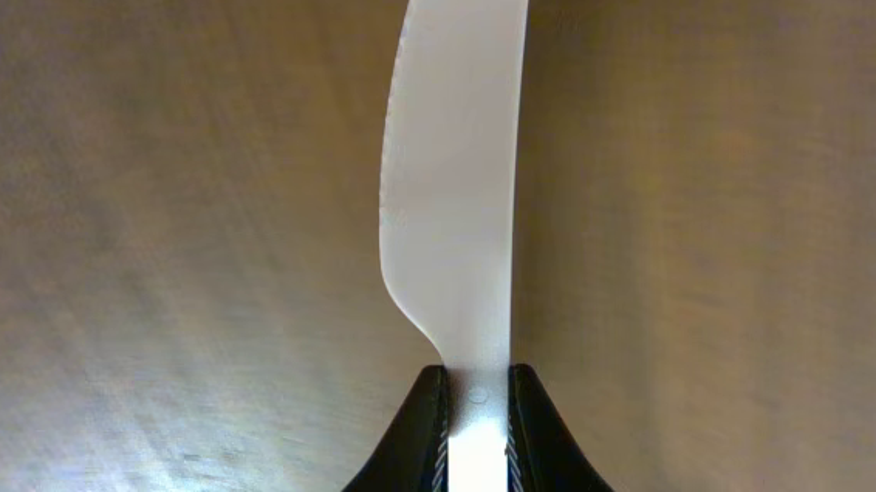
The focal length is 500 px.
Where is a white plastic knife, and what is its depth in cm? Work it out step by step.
Position in the image: (448, 153)
Opposite edges: (381, 207), (511, 214)
Size in pixels = sqrt((511 - 381)^2 + (214 - 207)^2) = 130 px
Physical size ≈ 2.1 cm
Distance from the camera = focal length * physical size / size in pixels = 500 * 2.1 / 130 = 8.1 cm
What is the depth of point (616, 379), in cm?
16.9
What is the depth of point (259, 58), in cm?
11.4
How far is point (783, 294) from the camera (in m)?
0.179
